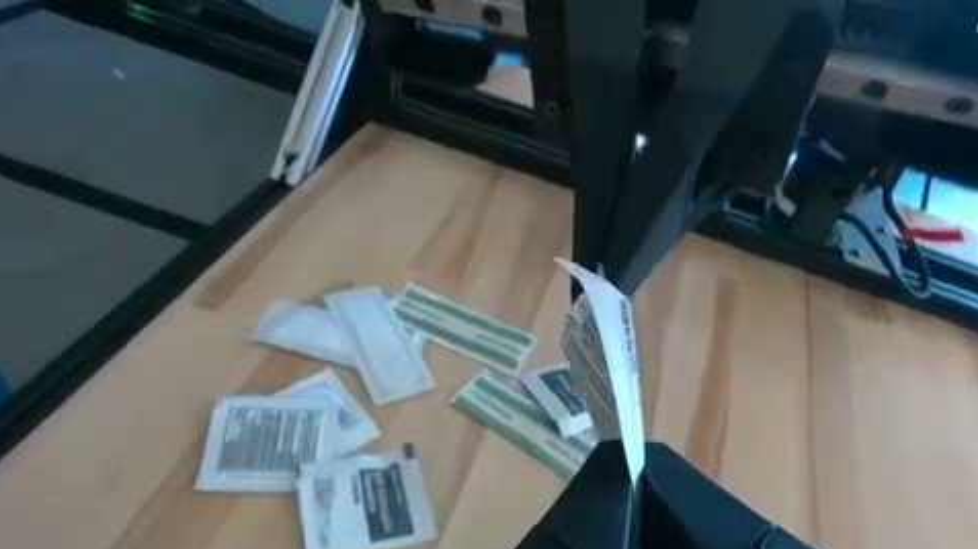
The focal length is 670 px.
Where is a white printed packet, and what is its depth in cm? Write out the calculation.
Location: (269, 431)
Edge pixels: (205, 442), (330, 446)
Span in pixels = √((330 - 205)² + (446 - 442)²) = 125 px
Actual span ≈ 5.5 cm
Depth = focal length · actual span / span in pixels = 670 · 5.5 / 125 = 29.5 cm
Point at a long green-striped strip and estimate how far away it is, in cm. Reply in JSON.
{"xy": [415, 293], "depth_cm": 40.9}
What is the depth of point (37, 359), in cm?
31.5
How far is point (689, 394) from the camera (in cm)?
41.1
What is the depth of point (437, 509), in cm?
31.6
